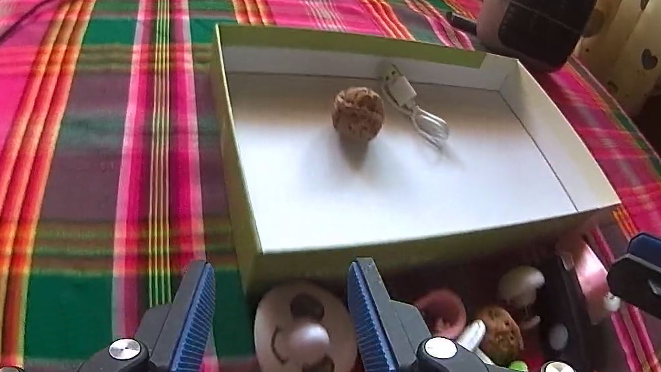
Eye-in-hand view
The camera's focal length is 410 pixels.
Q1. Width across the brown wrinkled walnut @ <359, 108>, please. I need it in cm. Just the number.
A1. 2.8

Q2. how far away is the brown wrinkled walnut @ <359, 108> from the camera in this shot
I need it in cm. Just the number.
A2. 20.9

